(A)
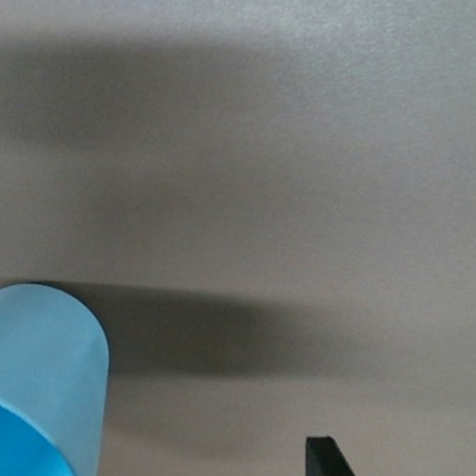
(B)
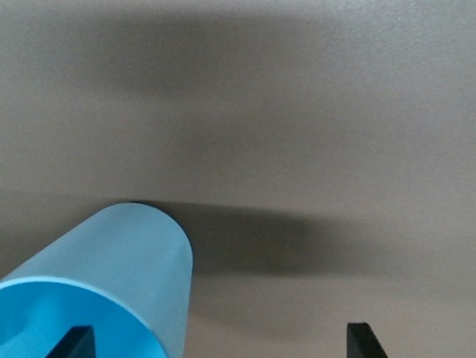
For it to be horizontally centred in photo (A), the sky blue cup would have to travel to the right.
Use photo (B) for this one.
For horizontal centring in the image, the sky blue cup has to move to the right.
